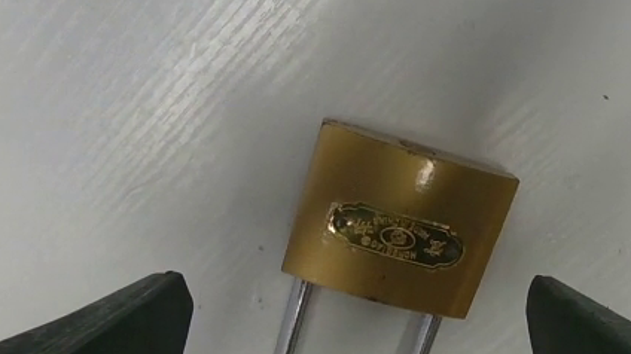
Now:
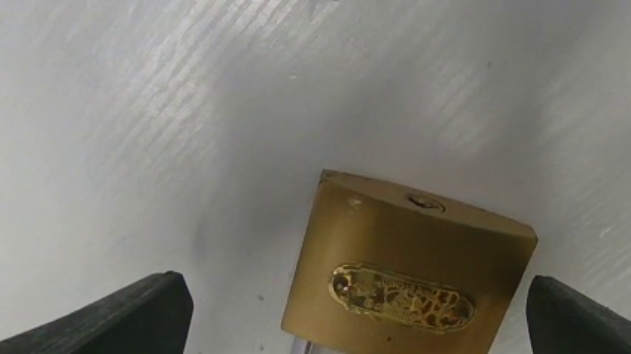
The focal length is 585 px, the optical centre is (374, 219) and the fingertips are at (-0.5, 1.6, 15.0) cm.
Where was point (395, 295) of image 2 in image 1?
[390, 232]
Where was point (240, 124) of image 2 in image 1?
[248, 77]
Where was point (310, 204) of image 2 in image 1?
[311, 147]
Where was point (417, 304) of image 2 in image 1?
[410, 241]
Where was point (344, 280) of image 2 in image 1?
[343, 218]
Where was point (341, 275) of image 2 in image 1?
[340, 214]
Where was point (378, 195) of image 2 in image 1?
[376, 137]
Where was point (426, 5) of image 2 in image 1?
out of view
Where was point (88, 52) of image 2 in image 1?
[111, 7]
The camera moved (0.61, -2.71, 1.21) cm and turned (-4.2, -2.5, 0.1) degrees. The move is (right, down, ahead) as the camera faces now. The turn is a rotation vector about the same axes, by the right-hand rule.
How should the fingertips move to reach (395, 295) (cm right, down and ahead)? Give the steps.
Same point in image 1: (390, 232)
Lens distortion: small
Corrected for the turn = (390, 232) rotated by (4.2, 2.5, -0.1) degrees = (416, 189)
Shift in y = 189 - 295 = -106 px
Pixels from centre = 189 - 219 = -30 px
Depth = (focal length * move down - pixels from centre * move ahead) / shift = (585 * (-2.71) - (-30) * 1.21) / (-106) = (-1585.35 - (-36.3)) / (-106) = -1549.05 / (-106) = 14.6 cm
Right of the camera = (x - centre x) * depth / focal length = (395 - 374) * 14.6 / 585 = 0.5 cm
Down from the camera = (y - centre y) * depth / focal length = (295 - 219) * 14.6 / 585 = 1.9 cm
From the fingertips = (right, down, depth) - fingertips = (0.5, 1.9, 14.6) - (-0.5, 1.6, 15.0) = (1.0, 0.3, -0.4) cm
If I closed now, would that point be between the fingertips? yes
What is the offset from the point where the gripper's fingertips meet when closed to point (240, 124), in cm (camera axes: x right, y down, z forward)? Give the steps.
Same point in image 1: (248, 77)
Lens distortion: small
Corrected for the turn = (248, 77) rotated by (4.2, 2.5, -0.1) degrees = (272, 32)
Shift in y = 32 - 124 = -92 px
Pixels from centre = 32 - 219 = -187 px
Depth = (focal length * move down - pixels from centre * move ahead) / shift = (585 * (-2.71) - (-187) * 1.21) / (-92) = (-1585.35 - (-226.27)) / (-92) = -1359.08 / (-92) = 14.8 cm
Right of the camera = (x - centre x) * depth / focal length = (240 - 374) * 14.8 / 585 = -3.4 cm
Down from the camera = (y - centre y) * depth / focal length = (124 - 219) * 14.8 / 585 = -2.4 cm
From the fingertips = (right, down, depth) - fingertips = (-3.4, -2.4, 14.8) - (-0.5, 1.6, 15.0) = (-2.9, -4.0, -0.2) cm
If I closed now, would that point be between the fingertips? no
